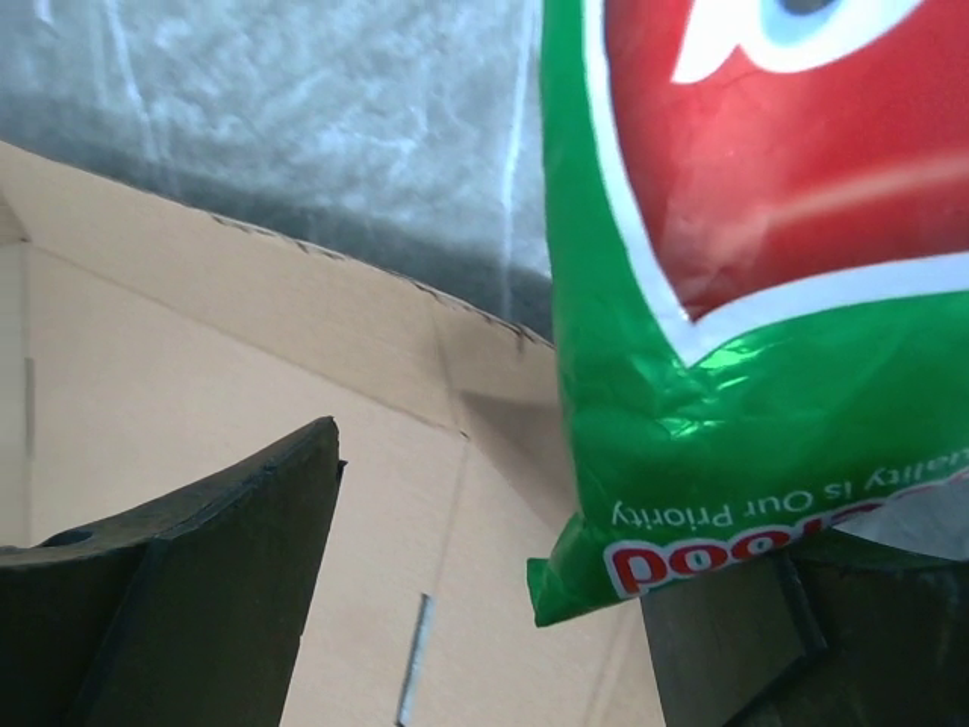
What direction, left or right, puts the gripper in line with the box near (193,333)?

left

How far do I shift left or right to line up with the green bag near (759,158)? Measure in cm.

right: 3.1 centimetres

How far should I advance the hand so its fingertips are level with the box near (193,333)? Measure in cm.

approx. 8.2 centimetres

